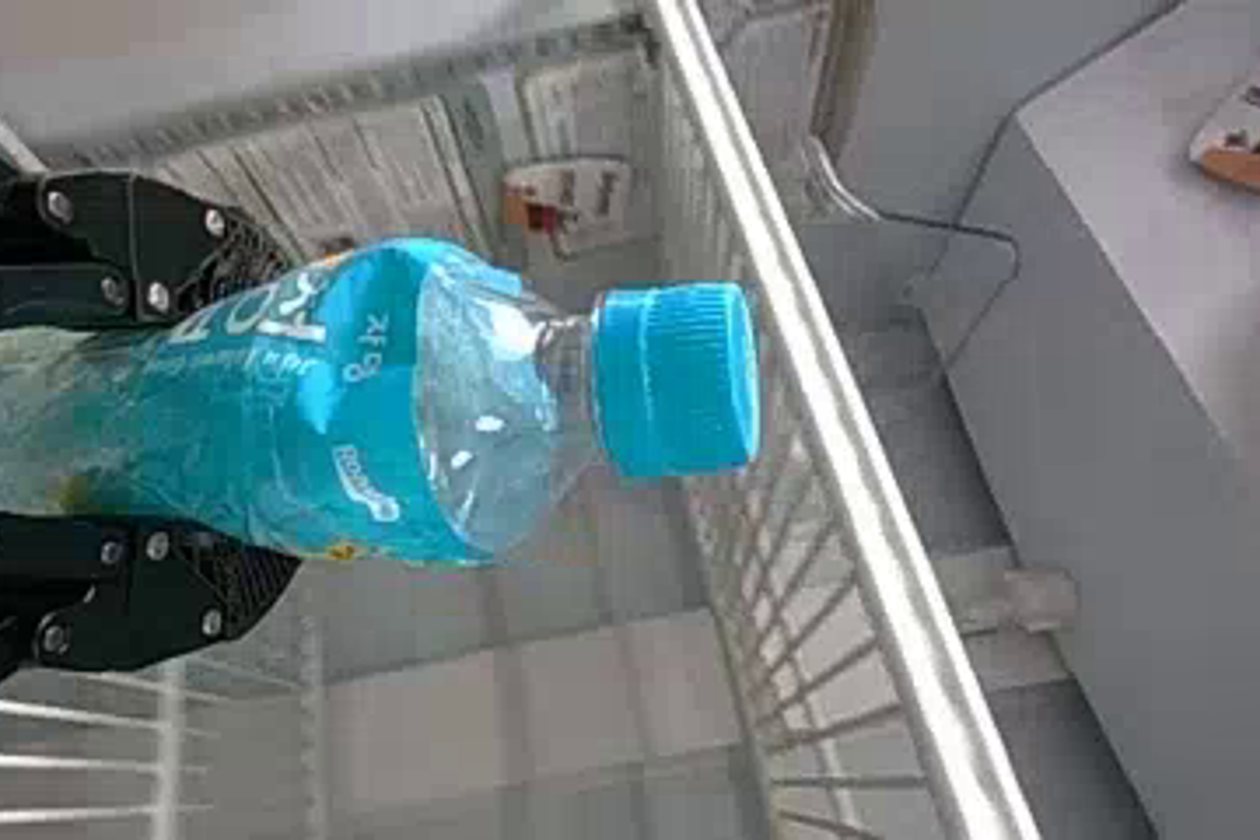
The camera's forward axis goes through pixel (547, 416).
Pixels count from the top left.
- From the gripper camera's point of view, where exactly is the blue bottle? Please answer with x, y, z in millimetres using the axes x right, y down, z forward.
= (-26, -1, 112)
